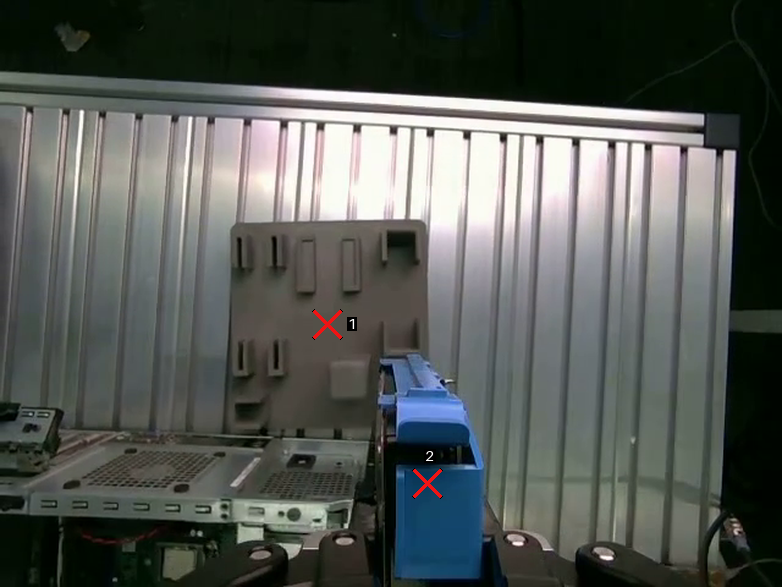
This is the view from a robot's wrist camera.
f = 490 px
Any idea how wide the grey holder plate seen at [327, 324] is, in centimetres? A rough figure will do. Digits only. 21
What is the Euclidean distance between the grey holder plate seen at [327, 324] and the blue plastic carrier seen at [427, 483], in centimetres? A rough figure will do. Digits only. 41
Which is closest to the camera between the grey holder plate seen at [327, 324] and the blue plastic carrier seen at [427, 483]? blue plastic carrier
